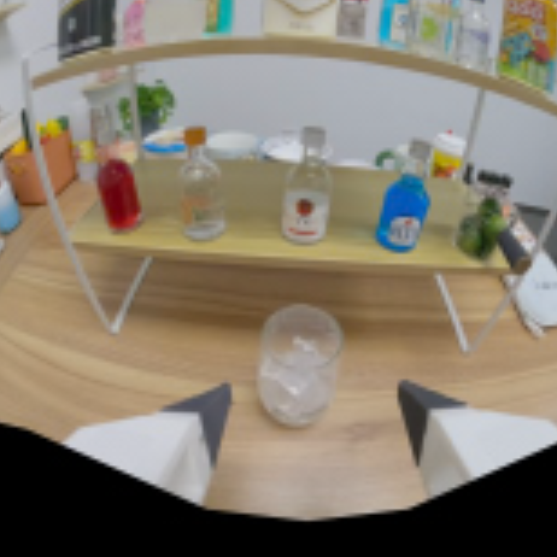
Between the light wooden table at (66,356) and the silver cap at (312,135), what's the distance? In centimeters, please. Around 40.2 cm
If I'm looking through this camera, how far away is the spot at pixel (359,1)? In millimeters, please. Around 1264 mm
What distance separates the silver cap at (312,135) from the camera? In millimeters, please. Around 215 mm
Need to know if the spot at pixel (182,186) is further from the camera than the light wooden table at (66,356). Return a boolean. False
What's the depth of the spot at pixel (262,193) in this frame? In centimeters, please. Around 34.0 cm
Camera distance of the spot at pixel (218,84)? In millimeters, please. Around 1712 mm
